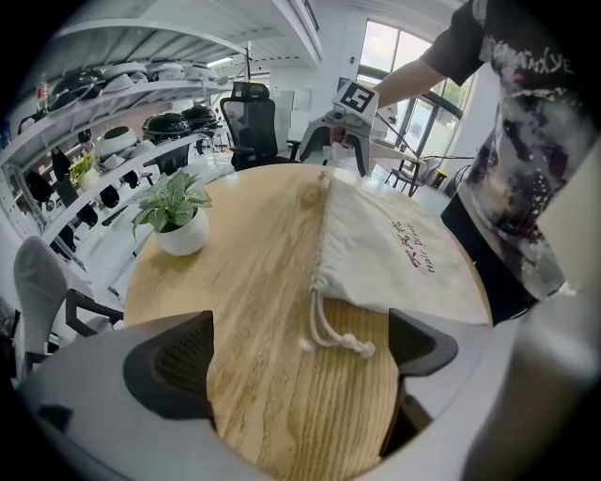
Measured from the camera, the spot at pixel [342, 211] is 20.9 cm away.
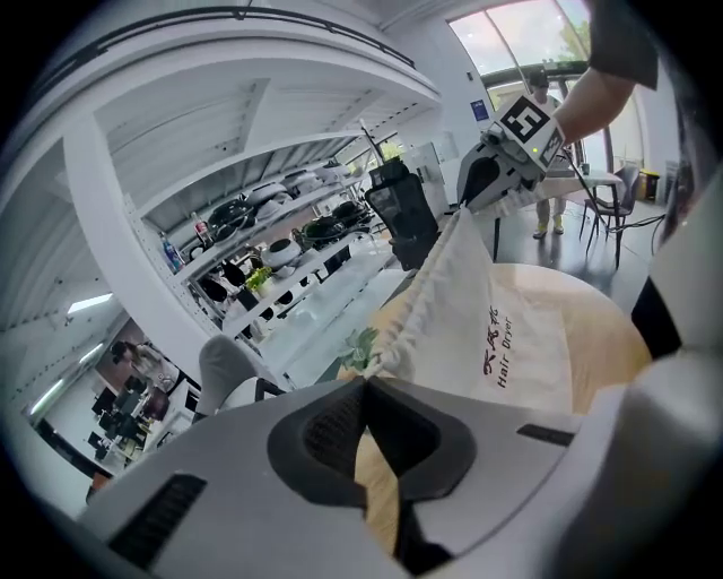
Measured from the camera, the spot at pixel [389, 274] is 242.2 cm away.
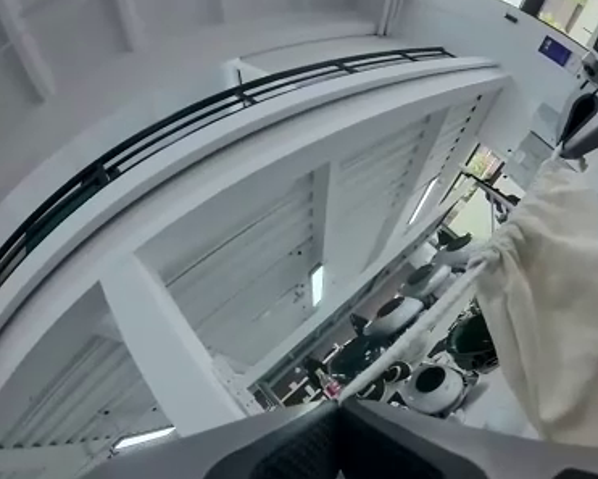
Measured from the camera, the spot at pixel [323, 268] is 281.3 cm away.
